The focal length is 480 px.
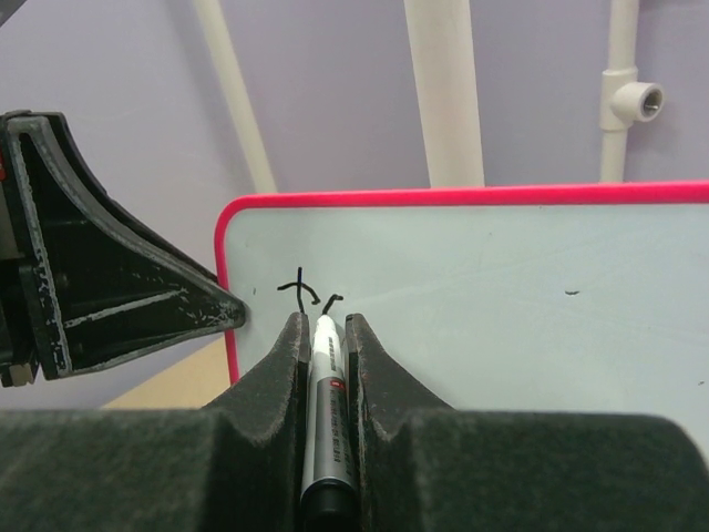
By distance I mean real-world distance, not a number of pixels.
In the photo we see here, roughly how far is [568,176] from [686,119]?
0.518ft

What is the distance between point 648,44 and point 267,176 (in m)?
0.44

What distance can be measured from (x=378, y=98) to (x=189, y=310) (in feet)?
1.74

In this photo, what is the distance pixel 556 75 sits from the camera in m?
0.61

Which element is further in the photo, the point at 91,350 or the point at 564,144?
the point at 564,144

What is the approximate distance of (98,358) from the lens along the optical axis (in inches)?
7.65

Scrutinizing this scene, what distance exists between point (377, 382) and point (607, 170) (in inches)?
23.54

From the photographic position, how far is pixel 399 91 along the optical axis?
2.247ft

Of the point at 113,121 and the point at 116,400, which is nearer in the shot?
the point at 113,121

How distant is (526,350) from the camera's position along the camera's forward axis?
17.0 centimetres

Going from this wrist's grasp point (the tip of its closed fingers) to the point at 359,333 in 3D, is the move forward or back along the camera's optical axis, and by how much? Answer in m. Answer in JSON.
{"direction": "back", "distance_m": 0.020}

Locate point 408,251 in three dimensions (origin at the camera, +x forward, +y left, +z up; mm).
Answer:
(187, -21, 6)

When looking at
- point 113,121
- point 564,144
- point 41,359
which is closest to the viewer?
point 41,359

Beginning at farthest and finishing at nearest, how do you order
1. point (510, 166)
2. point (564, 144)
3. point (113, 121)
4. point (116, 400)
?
1. point (510, 166)
2. point (564, 144)
3. point (116, 400)
4. point (113, 121)

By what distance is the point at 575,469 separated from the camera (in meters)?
0.03

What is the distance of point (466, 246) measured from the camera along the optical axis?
17.5cm

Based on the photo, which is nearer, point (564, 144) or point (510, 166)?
point (564, 144)

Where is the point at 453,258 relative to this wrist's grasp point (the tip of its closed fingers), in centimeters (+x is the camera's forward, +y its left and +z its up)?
(3.1, -4.4, 3.1)

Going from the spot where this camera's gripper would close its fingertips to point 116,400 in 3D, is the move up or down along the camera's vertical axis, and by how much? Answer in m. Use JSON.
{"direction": "down", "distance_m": 0.131}

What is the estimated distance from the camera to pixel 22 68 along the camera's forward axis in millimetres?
441

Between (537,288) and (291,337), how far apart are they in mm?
89

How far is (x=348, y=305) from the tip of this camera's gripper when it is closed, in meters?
0.06

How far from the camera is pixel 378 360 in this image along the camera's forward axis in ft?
0.34

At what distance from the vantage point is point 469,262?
17.5 centimetres

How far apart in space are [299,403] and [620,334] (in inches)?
4.41

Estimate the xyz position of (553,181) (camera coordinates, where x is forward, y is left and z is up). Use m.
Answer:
(0.684, -0.277, 0.118)

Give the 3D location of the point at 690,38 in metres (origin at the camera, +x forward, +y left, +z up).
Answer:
(0.485, -0.330, 0.224)
